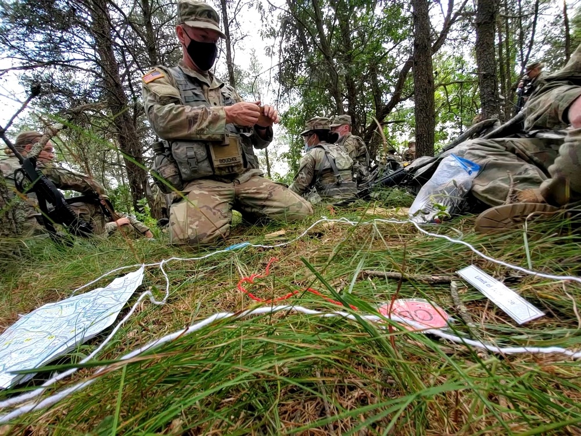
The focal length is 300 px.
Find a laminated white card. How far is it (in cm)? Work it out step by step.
Pixel: (501, 295)
Edge pixels: (462, 268), (534, 318)
Size in pixels = sqrt((534 - 462)^2 + (318 - 268)^2) = 88 px
Actual size ≈ 15.4 cm
Depth = focal length * actual size / size in pixels = 300 * 15.4 / 88 = 52.5 cm
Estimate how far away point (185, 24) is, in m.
1.153
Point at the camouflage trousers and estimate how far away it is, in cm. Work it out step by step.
Pixel: (221, 203)
Edge pixels: (169, 218), (307, 201)
Size in pixels = sqrt((307 - 169)^2 + (218 - 201)^2) = 139 px
Actual size ≈ 54.9 cm
Depth = focal length * actual size / size in pixels = 300 * 54.9 / 139 = 118.5 cm
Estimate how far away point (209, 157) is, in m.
1.157
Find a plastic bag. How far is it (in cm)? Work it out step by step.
Pixel: (444, 190)
Edge pixels: (416, 222), (470, 160)
Size in pixels = sqrt((470 - 416)^2 + (222 - 160)^2) = 82 px
Actual size ≈ 27.0 cm
Depth = focal length * actual size / size in pixels = 300 * 27.0 / 82 = 98.8 cm
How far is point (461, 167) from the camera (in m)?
0.996
